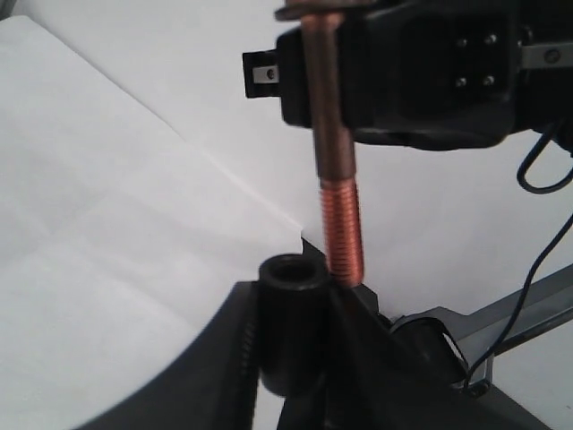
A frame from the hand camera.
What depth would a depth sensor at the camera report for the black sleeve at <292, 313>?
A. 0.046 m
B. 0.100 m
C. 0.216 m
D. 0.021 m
B
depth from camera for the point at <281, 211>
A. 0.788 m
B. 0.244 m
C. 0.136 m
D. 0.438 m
A
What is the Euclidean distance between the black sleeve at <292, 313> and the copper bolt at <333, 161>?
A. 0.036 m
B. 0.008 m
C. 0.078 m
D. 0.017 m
A
